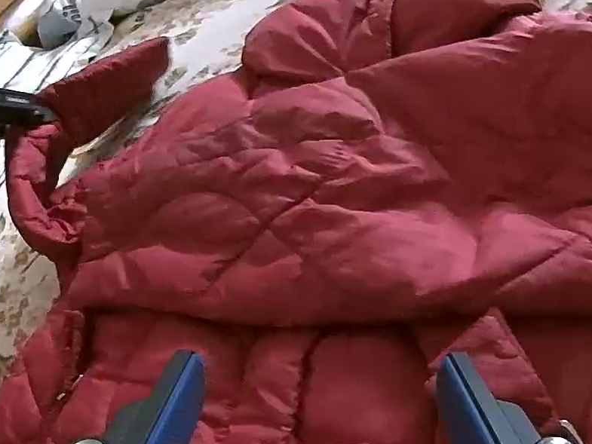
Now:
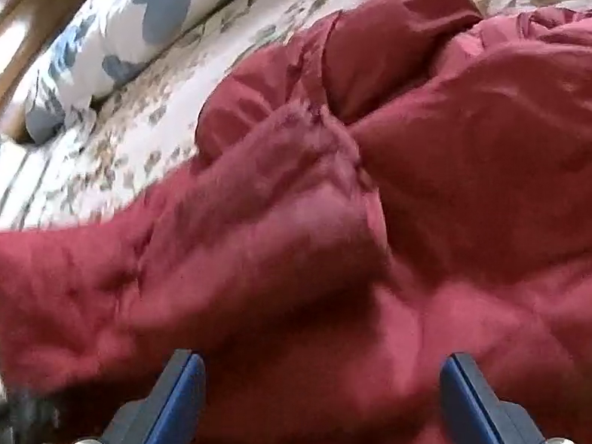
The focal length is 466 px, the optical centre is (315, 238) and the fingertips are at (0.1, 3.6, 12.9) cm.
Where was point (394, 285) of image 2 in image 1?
[447, 196]
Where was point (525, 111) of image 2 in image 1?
[587, 78]
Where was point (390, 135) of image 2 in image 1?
[456, 78]
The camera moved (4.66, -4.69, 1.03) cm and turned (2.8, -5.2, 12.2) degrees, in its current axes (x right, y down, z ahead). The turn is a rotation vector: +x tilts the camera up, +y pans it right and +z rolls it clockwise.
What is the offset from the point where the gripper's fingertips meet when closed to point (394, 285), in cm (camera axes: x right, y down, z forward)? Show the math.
In image 1: (447, 196)
Lens distortion: small
Without the rotation = (447, 196) rotated by (-2.8, 5.2, -12.2) degrees = (483, 186)
Shift in y = 186 - 285 = -99 px
Pixels from centre = 186 - 238 = -52 px
Depth = (focal length · move down - pixels from centre · move ahead) / shift = (466 · (-4.69) - (-52) · 1.03) / (-99) = (-2185.54 - (-53.56)) / (-99) = -2131.98 / (-99) = 21.5 cm
Right of the camera = (x - centre x) · depth / focal length = (394 - 315) · 21.5 / 466 = 3.6 cm
Down from the camera = (y - centre y) · depth / focal length = (285 - 238) · 21.5 / 466 = 2.2 cm
Offset = (right, down, depth) - fingertips = (3.6, 2.2, 21.5) - (0.1, 3.6, 12.9) = (3.5, -1.4, 8.6) cm
If I closed now, would that point be between the fingertips? no
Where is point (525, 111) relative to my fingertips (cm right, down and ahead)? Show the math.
In image 1: (587, 78)
Lens distortion: too large to triangulate
Depth ≈ 17.6 cm
Right of the camera ≈ 8.8 cm
Down from the camera ≈ -5.4 cm
Offset = (right, down, depth) - fingertips = (8.8, -5.4, 17.6) - (0.1, 3.6, 12.9) = (8.7, -9.0, 4.7) cm
If I closed now, would that point be between the fingertips? no
